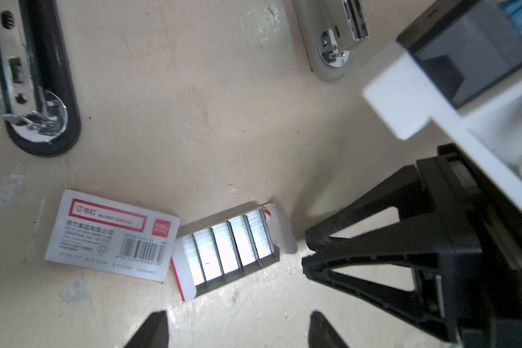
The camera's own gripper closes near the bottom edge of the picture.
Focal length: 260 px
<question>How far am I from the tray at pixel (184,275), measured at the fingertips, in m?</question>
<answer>Something like 0.092 m.</answer>
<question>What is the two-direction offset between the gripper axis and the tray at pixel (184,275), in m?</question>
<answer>You'd move 0.033 m left and 0.048 m down.</answer>
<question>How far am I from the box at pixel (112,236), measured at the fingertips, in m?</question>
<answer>Something like 0.099 m.</answer>
